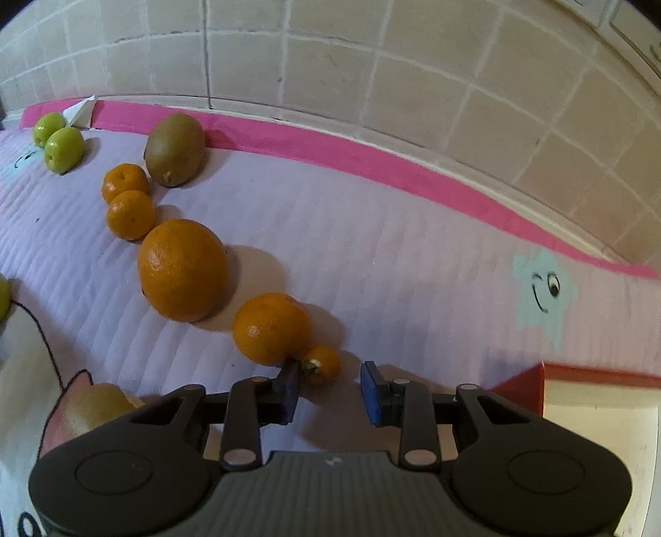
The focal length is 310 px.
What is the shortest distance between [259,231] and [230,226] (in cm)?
2.2

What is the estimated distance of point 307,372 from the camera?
15.3 centimetres

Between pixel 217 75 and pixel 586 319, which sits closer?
pixel 586 319

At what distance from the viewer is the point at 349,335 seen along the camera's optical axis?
0.180 meters

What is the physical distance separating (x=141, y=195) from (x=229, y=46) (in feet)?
0.493

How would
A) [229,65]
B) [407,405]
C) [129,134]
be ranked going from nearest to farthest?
1. [407,405]
2. [229,65]
3. [129,134]

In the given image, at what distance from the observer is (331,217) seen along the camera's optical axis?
21.4cm

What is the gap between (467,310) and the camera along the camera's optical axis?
197 millimetres

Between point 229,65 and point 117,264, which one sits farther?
point 229,65

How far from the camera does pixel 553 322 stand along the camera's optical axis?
19.5cm

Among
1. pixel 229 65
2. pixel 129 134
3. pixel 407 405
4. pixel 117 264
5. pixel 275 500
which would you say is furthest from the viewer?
pixel 129 134

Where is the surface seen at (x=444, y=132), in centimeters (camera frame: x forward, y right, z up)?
(22.0, 9.2, 13.3)

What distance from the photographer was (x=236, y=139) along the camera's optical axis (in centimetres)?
23.7

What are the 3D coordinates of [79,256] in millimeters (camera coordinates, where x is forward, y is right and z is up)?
(175, -193, 27)

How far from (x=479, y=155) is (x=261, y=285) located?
0.209m

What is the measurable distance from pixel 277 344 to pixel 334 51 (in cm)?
21.5

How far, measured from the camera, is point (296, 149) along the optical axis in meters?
0.233

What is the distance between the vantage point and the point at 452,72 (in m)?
0.173

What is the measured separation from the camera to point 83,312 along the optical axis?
0.519ft

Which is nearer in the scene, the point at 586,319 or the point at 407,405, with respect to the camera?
the point at 407,405

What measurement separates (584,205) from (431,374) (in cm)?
23.2

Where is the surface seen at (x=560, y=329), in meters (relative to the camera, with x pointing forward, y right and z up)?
(0.194, 0.179, -0.029)

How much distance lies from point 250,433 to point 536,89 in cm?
26.8
